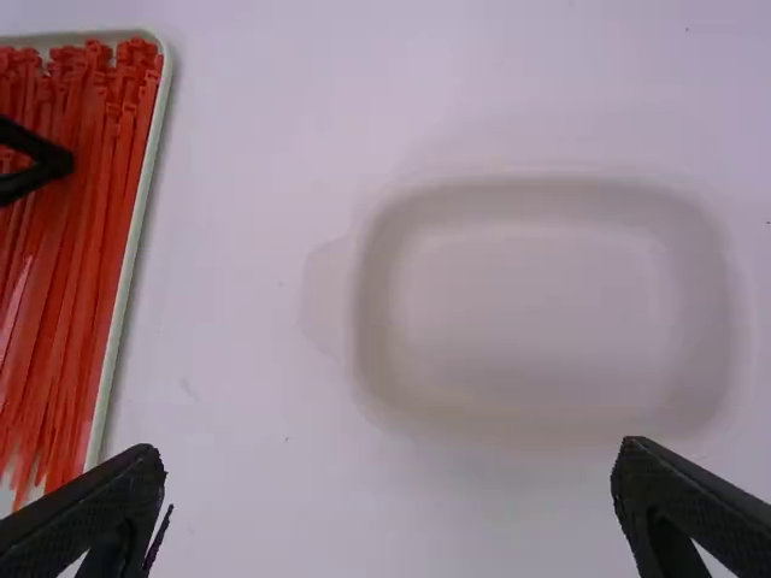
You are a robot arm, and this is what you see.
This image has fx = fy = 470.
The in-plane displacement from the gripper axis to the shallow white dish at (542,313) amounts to 8.7cm right and 5.4cm down.
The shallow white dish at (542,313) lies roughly 19.6cm from the fingertips.
